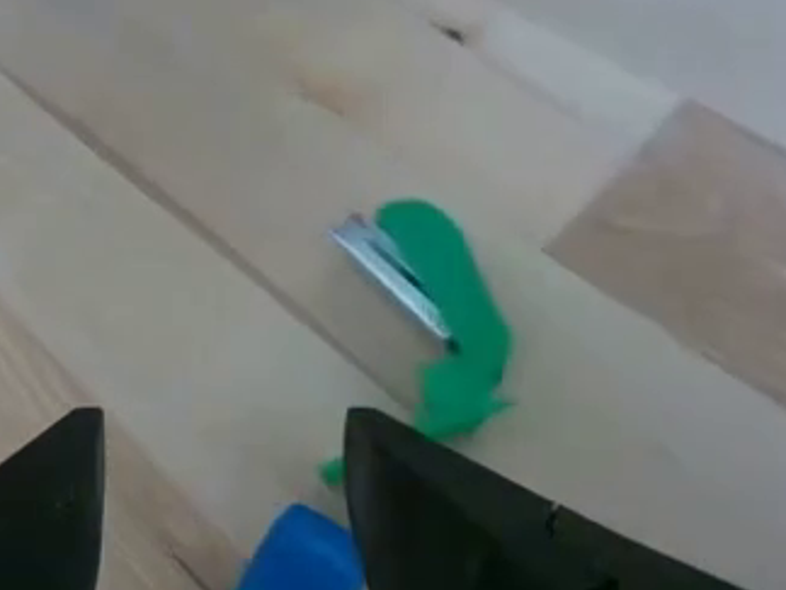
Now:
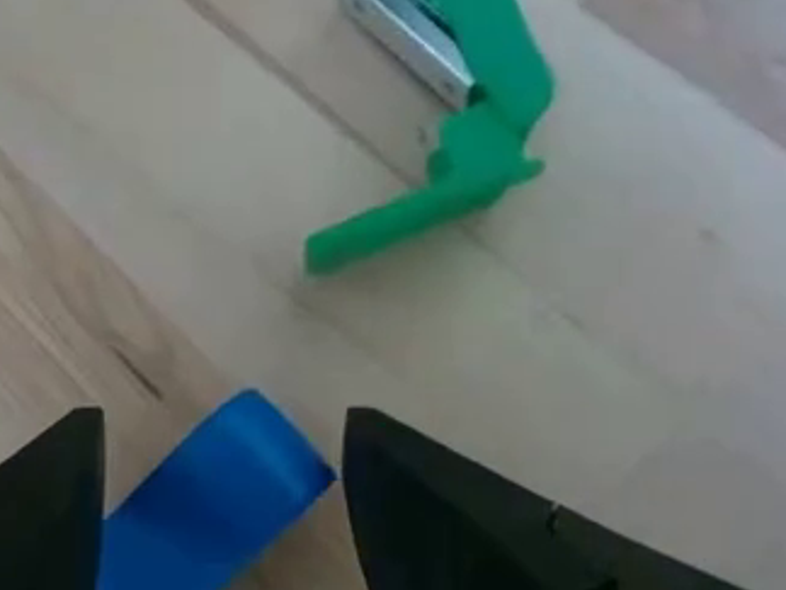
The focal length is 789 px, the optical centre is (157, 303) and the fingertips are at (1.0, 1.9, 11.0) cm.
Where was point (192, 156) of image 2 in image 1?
[226, 383]
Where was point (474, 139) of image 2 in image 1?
[452, 382]
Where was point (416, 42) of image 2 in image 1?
[400, 299]
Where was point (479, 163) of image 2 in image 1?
[457, 402]
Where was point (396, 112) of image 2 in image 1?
[393, 347]
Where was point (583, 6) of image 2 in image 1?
[546, 252]
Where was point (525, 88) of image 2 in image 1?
[488, 344]
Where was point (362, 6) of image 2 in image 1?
[358, 265]
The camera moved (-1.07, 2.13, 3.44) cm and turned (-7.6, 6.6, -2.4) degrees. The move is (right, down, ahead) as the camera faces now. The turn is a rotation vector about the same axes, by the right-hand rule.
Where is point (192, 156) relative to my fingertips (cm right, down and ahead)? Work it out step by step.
In image 1: (226, 383)
Lens distortion: small
With the camera's turn undone = (226, 383) rotated by (7.6, -6.6, 2.4) degrees = (134, 279)
Shift in y = 279 − 156 = 123 px
Pixels from centre = 279 − 303 = -24 px
Depth = (focal length × move down − pixels from centre × move ahead) / shift = (789 × 2.13 − (-24) × 3.44) / 123 = (1680.57 − (-82.56)) / 123 = 1763.13 / 123 = 14.3 cm
Right of the camera = (x − centre x) × depth / focal length = (192 − 157) × 14.3 / 789 = 0.6 cm
Down from the camera = (y − centre y) × depth / focal length = (156 − 303) × 14.3 / 789 = -2.7 cm
From the fingertips = (right, down, depth) − fingertips = (0.6, -2.7, 14.3) − (1.0, 1.9, 11.0) = (-0.4, -4.6, 3.3) cm
Between the fingers? no
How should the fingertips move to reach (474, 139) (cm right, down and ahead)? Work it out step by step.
In image 1: (452, 382)
Lens distortion: small
With the camera's turn undone = (452, 382) rotated by (7.6, -6.6, 2.4) degrees = (350, 286)
Shift in y = 286 − 139 = 147 px
Pixels from centre = 286 − 303 = -17 px
Depth = (focal length × move down − pixels from centre × move ahead) / shift = (789 × 2.13 − (-17) × 3.44) / 147 = (1680.57 − (-58.48)) / 147 = 1739.05 / 147 = 11.8 cm
Right of the camera = (x − centre x) × depth / focal length = (474 − 157) × 11.8 / 789 = 4.7 cm
Down from the camera = (y − centre y) × depth / focal length = (139 − 303) × 11.8 / 789 = -2.5 cm
From the fingertips = (right, down, depth) − fingertips = (4.7, -2.5, 11.8) − (1.0, 1.9, 11.0) = (3.7, -4.4, 0.8) cm
Between the fingers? no
